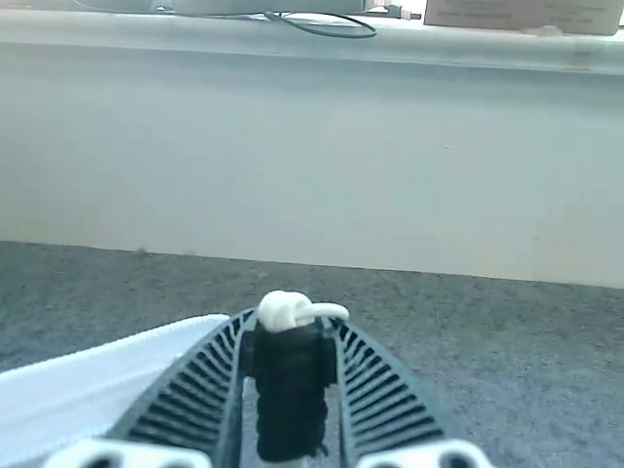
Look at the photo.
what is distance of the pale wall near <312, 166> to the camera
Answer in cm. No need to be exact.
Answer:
48
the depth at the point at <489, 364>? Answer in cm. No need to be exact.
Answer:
40
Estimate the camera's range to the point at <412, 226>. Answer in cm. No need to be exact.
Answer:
51
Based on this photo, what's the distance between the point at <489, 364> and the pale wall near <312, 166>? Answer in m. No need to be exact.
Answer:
0.27
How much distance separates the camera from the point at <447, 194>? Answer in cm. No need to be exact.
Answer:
49
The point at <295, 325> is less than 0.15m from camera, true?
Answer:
Yes.
